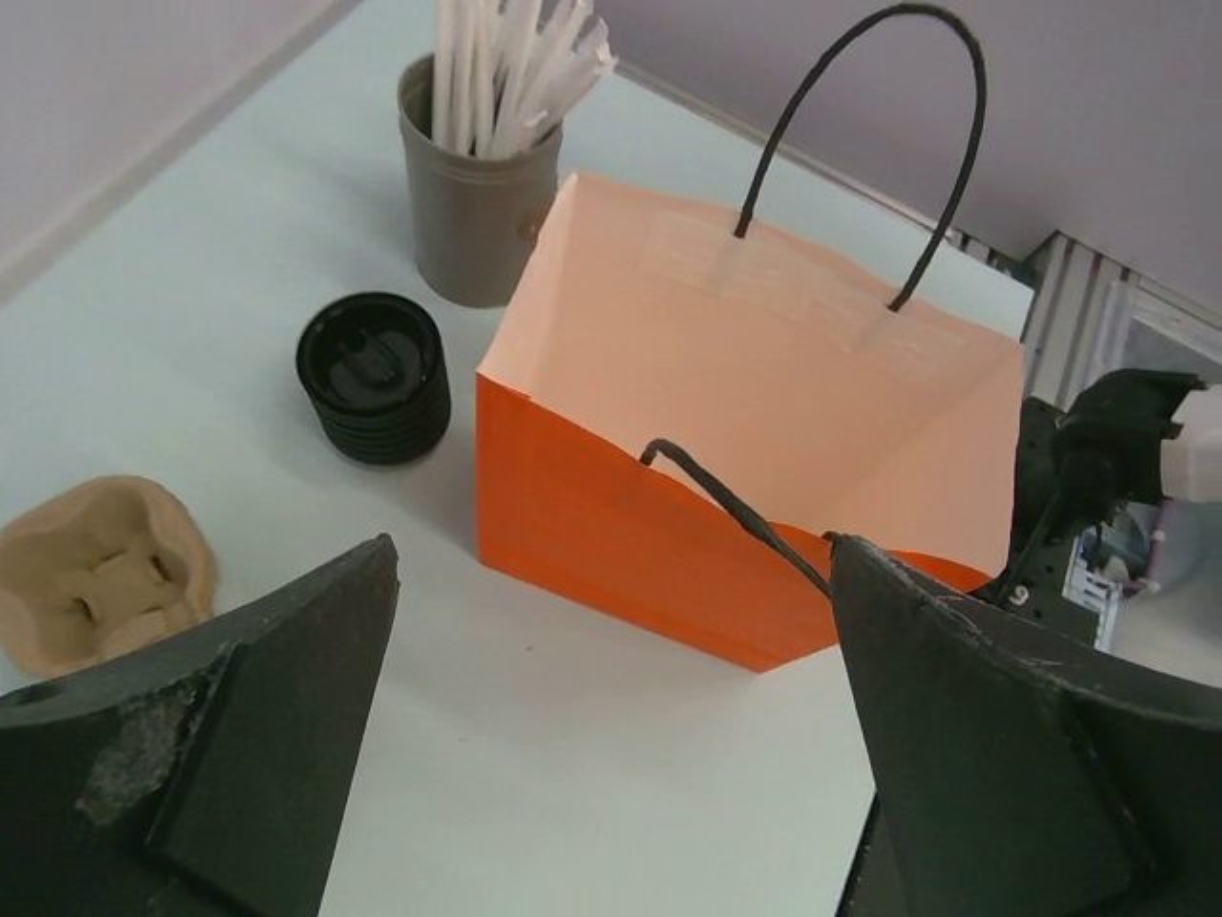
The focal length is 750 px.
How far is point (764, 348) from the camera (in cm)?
37.7
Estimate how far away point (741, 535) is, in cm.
29.2
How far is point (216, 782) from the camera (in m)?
0.083
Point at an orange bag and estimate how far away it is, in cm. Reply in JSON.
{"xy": [898, 409], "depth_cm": 37.4}
